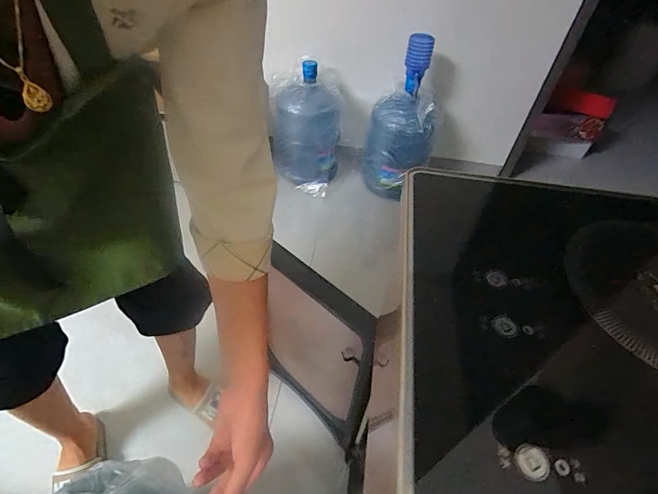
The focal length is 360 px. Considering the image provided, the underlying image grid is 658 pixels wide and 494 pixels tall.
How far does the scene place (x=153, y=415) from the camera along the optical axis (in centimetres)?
93.3

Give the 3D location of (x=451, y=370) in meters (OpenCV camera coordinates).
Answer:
(0.175, 0.178, 0.513)

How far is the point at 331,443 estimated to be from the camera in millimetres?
979

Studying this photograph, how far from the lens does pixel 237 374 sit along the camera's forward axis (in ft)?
1.303

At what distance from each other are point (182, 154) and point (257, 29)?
12.5cm

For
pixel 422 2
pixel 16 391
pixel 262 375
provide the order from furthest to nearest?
pixel 422 2 → pixel 16 391 → pixel 262 375

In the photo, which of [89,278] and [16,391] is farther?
[16,391]

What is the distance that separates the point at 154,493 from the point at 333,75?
4.230ft

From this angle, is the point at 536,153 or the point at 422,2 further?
the point at 536,153

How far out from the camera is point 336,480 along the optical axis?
3.070 ft

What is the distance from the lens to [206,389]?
0.879m

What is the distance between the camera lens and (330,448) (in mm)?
975

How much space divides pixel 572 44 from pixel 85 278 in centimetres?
146.9

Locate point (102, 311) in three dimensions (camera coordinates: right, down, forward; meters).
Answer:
(-0.636, 0.182, 1.003)

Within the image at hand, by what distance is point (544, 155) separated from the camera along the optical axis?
127.9cm

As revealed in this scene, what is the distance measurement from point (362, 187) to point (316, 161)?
1.156 ft

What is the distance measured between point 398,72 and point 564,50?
53.9 centimetres

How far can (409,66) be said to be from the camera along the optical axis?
3.968ft

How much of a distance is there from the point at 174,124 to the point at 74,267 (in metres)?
0.359

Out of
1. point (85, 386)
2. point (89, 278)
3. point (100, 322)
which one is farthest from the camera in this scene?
point (100, 322)

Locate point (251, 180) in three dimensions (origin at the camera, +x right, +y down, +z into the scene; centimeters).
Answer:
(-7.6, -6.5, 35.0)

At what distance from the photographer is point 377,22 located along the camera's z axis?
4.054ft

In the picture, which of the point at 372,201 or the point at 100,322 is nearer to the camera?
the point at 100,322
